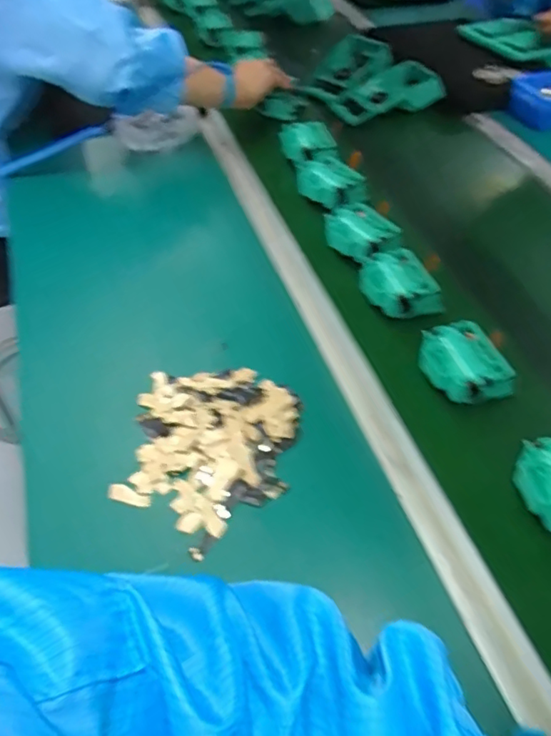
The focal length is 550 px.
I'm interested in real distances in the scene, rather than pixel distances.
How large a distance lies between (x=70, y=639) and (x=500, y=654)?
0.294 m

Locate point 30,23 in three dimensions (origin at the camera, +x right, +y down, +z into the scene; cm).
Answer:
(-29.6, -41.6, 66.6)

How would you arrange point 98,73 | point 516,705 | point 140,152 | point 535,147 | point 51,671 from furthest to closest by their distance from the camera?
point 535,147
point 140,152
point 98,73
point 516,705
point 51,671

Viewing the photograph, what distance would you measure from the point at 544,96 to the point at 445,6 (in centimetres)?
64.5

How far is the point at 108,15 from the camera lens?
70.0 cm

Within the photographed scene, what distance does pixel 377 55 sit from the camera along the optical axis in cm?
100.5

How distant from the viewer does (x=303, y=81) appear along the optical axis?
963 millimetres

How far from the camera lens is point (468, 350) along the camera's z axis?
0.536 metres

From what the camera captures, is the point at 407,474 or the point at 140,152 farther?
the point at 140,152

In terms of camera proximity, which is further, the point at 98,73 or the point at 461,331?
the point at 98,73

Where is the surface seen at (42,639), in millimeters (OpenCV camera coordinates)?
(-96, 112, 228)

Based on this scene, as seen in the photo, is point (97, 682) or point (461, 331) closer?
point (97, 682)

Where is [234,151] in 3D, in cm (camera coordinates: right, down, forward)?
(-6.7, -35.2, 89.6)

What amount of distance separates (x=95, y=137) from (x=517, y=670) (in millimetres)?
787

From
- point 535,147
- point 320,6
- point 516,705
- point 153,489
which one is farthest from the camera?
point 320,6

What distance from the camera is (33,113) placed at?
829 millimetres

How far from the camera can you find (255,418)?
1.654 feet

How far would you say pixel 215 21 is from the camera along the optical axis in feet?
3.813

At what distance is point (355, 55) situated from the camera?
1030 millimetres

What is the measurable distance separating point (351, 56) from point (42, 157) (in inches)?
23.87

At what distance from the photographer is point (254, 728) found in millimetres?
260

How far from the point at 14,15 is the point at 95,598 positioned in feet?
2.319
